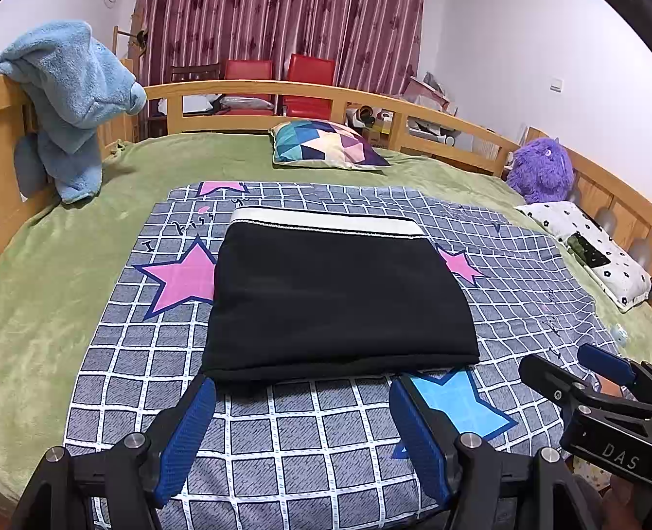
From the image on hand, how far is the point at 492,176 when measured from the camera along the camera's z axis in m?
1.39

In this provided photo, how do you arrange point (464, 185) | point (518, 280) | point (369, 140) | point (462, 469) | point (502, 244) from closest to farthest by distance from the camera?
point (462, 469)
point (518, 280)
point (502, 244)
point (464, 185)
point (369, 140)

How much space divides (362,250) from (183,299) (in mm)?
246

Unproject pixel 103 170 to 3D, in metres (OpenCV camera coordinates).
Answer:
(-0.696, -0.331, 0.732)

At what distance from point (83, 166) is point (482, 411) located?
3.044 feet

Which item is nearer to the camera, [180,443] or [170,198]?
[180,443]

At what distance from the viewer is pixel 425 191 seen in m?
0.90

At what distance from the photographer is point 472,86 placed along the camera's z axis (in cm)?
179.9

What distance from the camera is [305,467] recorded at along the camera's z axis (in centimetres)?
20.7

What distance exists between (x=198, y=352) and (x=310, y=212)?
10.32 inches

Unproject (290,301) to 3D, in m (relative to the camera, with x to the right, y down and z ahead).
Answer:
(-0.037, 0.039, 0.315)

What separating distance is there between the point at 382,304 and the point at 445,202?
2.019 feet

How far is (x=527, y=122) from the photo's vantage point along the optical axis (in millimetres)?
1356

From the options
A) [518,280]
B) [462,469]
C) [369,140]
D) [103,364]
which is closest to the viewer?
[462,469]

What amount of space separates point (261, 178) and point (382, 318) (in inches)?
22.48

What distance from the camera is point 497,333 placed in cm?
40.1

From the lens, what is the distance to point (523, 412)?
0.28 metres

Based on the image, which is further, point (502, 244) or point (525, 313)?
point (502, 244)

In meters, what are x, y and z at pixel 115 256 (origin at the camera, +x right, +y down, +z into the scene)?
(-0.340, -0.025, 0.401)

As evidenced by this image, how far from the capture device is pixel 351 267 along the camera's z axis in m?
0.38

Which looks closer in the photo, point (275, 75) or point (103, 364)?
point (103, 364)

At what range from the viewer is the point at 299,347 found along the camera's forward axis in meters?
0.27

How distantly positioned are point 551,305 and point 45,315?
0.89 m
